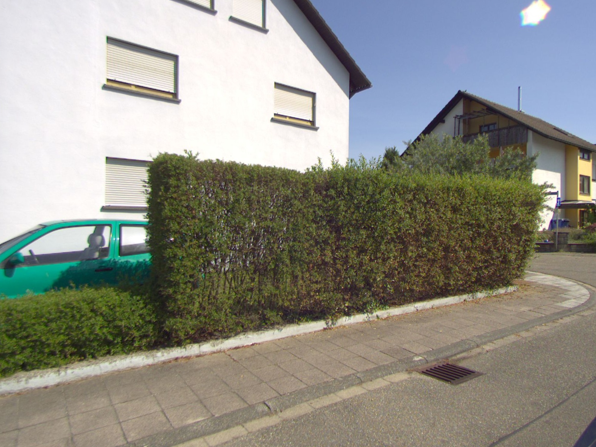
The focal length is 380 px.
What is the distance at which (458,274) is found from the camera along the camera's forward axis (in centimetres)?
678

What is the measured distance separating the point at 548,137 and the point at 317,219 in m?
27.0

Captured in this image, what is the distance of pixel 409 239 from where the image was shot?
6035 millimetres

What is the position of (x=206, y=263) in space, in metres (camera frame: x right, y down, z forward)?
(-1.17, 0.49, 4.93)

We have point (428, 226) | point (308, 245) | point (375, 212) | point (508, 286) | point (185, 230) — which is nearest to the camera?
point (185, 230)

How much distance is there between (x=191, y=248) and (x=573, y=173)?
3121 centimetres

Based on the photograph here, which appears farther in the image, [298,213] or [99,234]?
[99,234]

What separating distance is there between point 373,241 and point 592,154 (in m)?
30.9

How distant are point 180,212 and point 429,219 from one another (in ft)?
12.9

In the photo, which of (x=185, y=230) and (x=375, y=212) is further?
(x=375, y=212)

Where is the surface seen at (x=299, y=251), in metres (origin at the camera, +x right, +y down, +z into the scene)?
(0.02, 0.33, 4.82)

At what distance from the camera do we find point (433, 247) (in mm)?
6417

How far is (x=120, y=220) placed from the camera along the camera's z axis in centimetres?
532

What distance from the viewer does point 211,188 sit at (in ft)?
13.8

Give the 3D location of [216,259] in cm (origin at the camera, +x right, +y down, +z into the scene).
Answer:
(-95, 41, 454)

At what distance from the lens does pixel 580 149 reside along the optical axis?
87.1ft

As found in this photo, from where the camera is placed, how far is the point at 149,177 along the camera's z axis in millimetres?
4142

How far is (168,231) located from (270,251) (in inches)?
49.7

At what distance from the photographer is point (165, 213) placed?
12.9 ft

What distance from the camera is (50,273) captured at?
4.59m

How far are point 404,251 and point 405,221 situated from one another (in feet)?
2.09

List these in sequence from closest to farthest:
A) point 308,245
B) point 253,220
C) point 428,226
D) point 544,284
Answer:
point 253,220 → point 308,245 → point 428,226 → point 544,284

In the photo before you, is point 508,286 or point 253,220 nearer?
point 253,220
